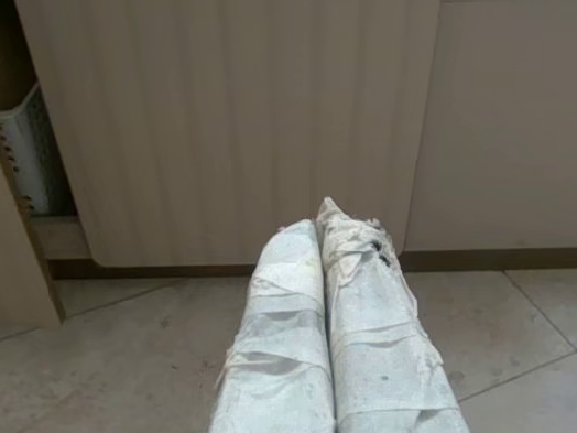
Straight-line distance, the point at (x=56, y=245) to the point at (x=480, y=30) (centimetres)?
59.1
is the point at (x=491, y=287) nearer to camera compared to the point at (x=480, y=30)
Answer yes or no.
no
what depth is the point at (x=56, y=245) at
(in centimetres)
94.1
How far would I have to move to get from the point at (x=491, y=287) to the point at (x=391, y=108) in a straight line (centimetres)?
32.1
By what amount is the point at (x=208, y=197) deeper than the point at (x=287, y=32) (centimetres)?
14.5
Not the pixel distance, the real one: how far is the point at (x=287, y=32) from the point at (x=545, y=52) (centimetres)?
26.7
